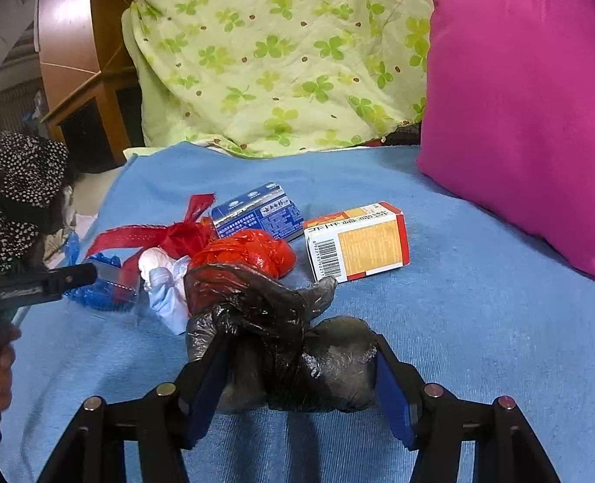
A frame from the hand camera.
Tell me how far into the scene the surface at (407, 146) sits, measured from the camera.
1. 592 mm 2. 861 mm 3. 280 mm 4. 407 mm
1. 592 mm
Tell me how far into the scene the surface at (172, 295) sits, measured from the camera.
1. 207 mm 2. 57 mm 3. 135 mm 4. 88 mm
1. 207 mm
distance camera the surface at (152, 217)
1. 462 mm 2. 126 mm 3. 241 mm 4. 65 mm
1. 462 mm
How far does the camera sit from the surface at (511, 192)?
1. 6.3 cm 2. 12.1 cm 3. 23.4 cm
3. 23.4 cm
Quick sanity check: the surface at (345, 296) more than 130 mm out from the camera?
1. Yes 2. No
1. Yes
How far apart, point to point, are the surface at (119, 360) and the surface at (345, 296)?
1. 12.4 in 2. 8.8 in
2. 8.8 in
